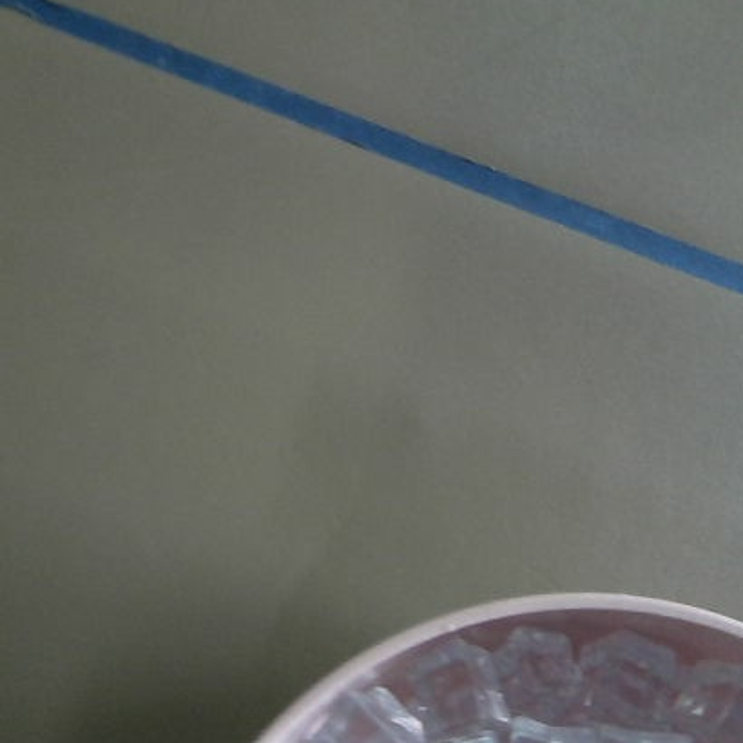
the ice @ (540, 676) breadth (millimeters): 22
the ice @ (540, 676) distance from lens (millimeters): 243
